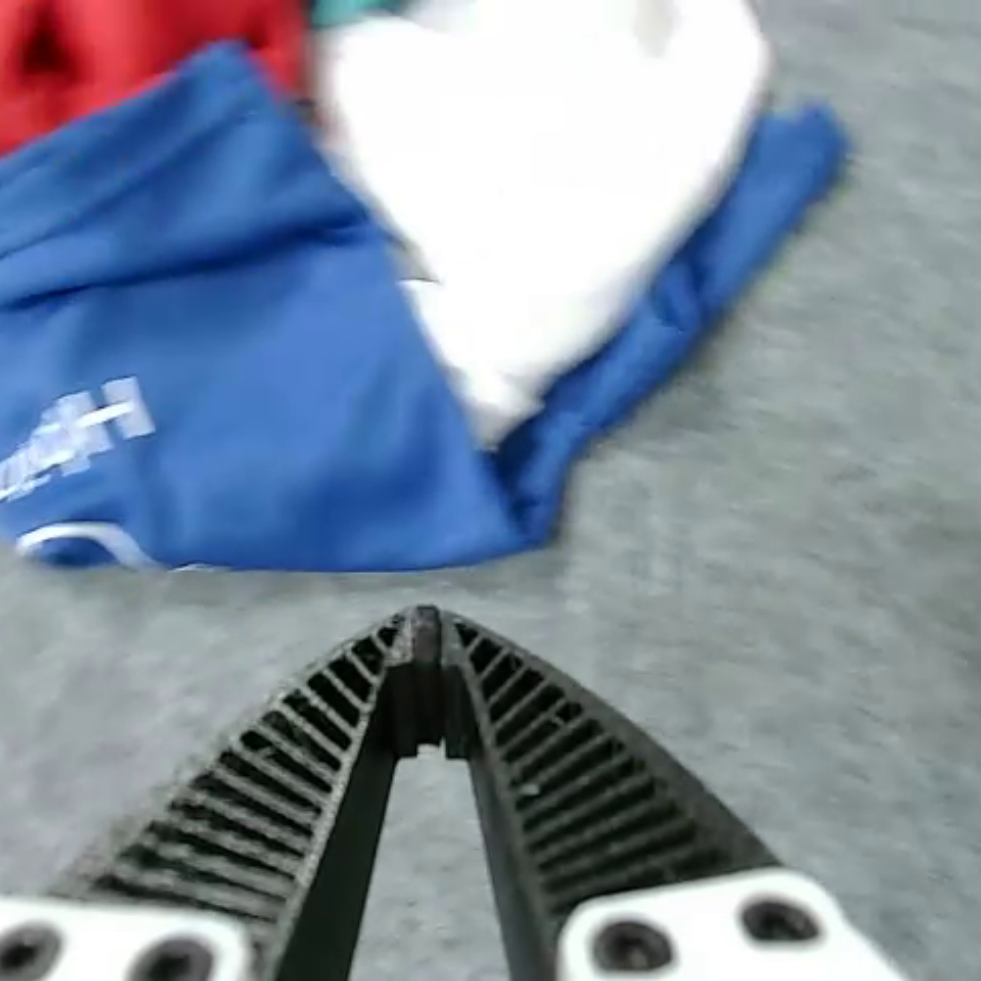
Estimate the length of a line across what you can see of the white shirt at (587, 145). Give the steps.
True size: about 12.6 cm
Opposite edges: (405, 241), (767, 51)
Size in the image = sqrt((767 - 405)^2 + (241 - 51)^2) = 409 px
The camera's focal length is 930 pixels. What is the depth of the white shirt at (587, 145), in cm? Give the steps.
Distance = focal length * true size / size in the image = 930 * 12.6 / 409 = 28.7 cm
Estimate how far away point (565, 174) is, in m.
0.26
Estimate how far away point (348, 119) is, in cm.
27.4
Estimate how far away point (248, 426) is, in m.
0.26
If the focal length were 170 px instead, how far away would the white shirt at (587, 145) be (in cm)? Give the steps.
Distance = focal length * true size / size in the image = 170 * 12.6 / 409 = 5.2 cm
